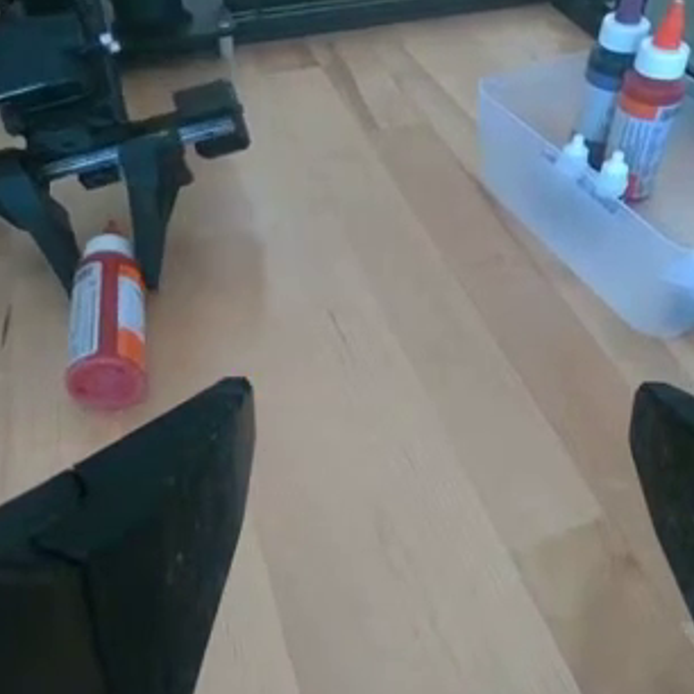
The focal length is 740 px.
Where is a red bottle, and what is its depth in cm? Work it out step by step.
Position in the image: (652, 96)
Opposite edges: (628, 164), (682, 0)
Apparent size = √((682 - 628)² + (164 - 0)²) = 173 px
True size ≈ 9.5 cm
Distance from the camera = focal length × true size / apparent size = 740 × 9.5 / 173 = 40.6 cm
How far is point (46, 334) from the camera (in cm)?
38.0
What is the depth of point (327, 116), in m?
0.542
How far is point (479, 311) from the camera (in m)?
0.397
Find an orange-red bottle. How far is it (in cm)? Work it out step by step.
Position in the image: (107, 379)
Opposite edges: (71, 317), (144, 317)
Apparent size = 144 - 71 = 73 px
True size ≈ 3.3 cm
Distance from the camera = focal length × true size / apparent size = 740 × 3.3 / 73 = 33.5 cm
